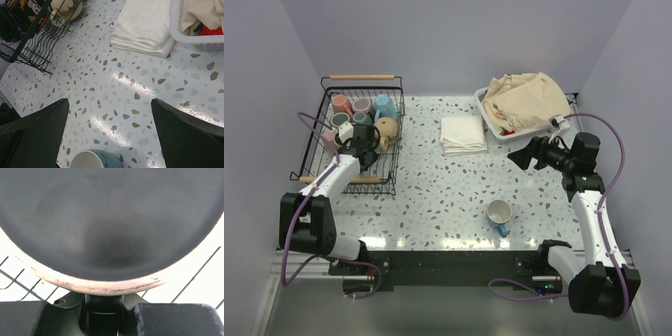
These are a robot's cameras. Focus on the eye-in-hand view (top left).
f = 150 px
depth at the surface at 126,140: 35.8 cm.
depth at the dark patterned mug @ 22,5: 47.2 cm.
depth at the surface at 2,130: 7.3 cm.
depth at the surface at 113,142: 37.2 cm.
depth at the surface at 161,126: 12.2 cm.
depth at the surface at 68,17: 52.9 cm.
